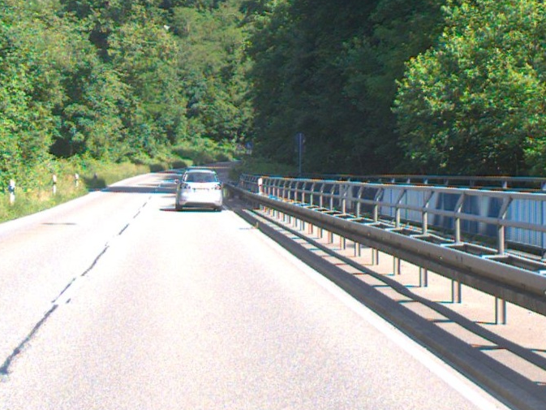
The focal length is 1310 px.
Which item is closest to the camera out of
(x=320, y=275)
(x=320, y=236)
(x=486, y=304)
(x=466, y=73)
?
(x=486, y=304)

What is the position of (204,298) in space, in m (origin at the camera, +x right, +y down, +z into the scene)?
(-0.83, 1.09, 16.04)

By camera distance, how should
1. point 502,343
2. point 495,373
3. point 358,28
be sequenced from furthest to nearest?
1. point 358,28
2. point 502,343
3. point 495,373

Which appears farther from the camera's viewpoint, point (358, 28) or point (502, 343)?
point (358, 28)

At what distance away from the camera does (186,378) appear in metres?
9.91

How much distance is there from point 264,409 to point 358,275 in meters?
9.96

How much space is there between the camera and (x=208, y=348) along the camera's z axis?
451 inches

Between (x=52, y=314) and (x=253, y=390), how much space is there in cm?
519

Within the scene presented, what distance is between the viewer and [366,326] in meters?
13.3

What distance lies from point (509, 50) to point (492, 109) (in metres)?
2.02

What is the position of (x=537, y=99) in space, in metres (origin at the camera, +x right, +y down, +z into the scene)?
(7.01, -2.68, 35.07)

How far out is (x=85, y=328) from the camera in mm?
12899

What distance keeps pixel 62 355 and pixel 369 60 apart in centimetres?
4838

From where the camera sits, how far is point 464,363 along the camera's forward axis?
10618 millimetres

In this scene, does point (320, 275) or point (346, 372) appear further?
point (320, 275)

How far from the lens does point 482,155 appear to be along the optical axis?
45.9 metres

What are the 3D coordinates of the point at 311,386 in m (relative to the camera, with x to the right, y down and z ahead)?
(0.27, 1.25, 9.62)

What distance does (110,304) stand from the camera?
49.2 ft

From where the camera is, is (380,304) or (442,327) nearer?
(442,327)

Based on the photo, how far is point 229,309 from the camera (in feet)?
48.3

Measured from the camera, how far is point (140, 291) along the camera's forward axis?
16.9 m

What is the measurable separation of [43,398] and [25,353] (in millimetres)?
2156

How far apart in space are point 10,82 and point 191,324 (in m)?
38.0
